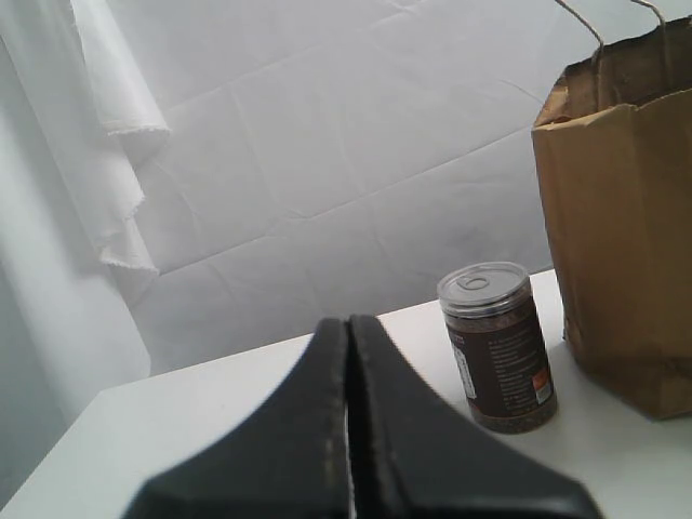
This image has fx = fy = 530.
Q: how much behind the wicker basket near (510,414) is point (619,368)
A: wicker basket not found
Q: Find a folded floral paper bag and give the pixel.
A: not in the image
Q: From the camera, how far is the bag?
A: approx. 0.343 m
